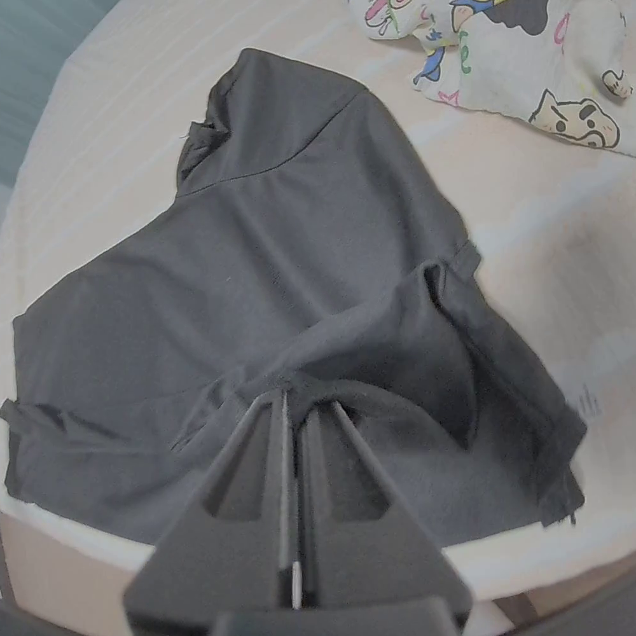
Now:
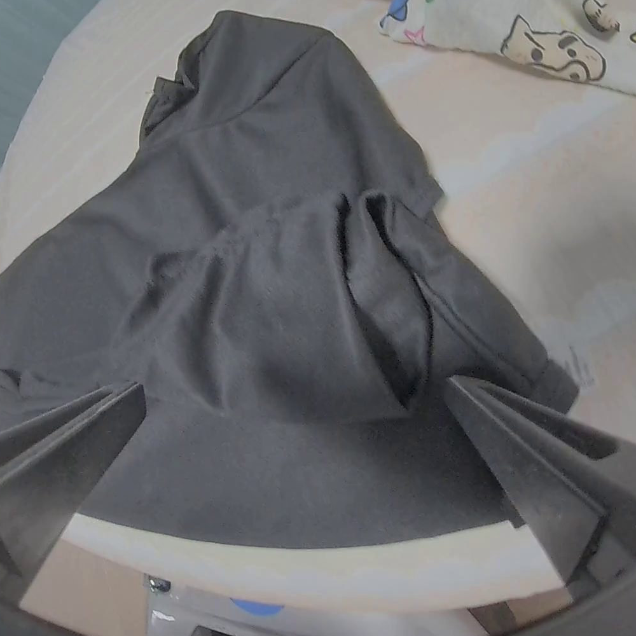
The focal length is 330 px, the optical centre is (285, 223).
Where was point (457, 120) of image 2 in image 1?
[489, 183]
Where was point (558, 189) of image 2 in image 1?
[576, 250]
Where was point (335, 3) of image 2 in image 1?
[364, 50]
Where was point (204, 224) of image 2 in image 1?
[254, 273]
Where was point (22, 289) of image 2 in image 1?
[55, 323]
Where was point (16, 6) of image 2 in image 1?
[18, 25]
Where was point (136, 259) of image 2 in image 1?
[184, 305]
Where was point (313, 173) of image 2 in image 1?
[360, 232]
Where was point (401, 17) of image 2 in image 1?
[435, 77]
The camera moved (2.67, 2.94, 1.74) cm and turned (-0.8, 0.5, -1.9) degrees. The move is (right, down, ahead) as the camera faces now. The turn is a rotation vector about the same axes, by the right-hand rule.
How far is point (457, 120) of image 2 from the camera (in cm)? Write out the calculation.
In image 1: (489, 183)
Lens distortion: too large to triangulate
Depth ≈ 14.3 cm
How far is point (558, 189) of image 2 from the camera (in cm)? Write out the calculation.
In image 1: (576, 250)
Lens distortion: too large to triangulate
Depth ≈ 10.9 cm
